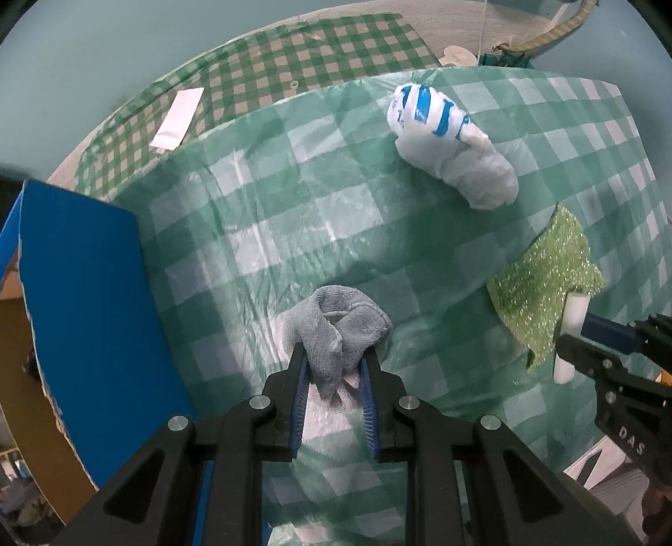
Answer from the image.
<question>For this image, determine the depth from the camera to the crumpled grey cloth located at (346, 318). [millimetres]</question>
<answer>about 113 mm</answer>
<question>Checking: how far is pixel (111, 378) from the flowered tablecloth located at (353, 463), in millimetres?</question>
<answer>no flowered tablecloth visible</answer>
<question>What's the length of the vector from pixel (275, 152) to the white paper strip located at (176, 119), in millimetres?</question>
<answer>about 627 mm</answer>
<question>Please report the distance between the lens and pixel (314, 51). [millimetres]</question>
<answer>about 529 mm</answer>
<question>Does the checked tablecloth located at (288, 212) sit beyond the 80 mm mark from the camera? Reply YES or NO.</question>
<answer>YES</answer>
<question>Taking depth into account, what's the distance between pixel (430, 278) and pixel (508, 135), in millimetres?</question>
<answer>about 137 mm</answer>
